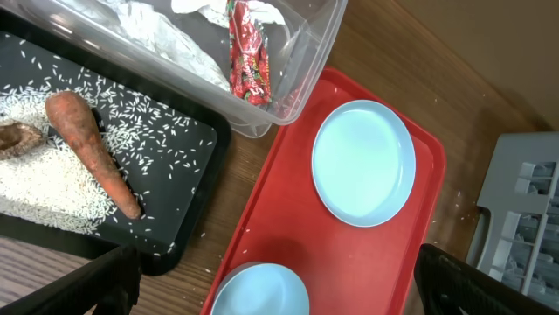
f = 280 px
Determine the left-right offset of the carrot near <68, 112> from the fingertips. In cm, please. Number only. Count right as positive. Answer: -20.3
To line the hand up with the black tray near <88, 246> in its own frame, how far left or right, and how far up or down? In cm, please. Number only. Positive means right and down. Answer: [-20.0, +14.0]
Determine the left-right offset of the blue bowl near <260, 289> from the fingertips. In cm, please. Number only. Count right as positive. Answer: -2.4
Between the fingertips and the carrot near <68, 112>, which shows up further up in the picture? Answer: the carrot near <68, 112>
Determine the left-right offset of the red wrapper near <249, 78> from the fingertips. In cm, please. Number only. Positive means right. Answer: -3.9
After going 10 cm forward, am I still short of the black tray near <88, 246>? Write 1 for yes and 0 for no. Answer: 1
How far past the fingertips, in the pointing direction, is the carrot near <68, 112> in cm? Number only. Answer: 19.0
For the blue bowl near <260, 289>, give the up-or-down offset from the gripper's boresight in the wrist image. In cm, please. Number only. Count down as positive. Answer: +24.1
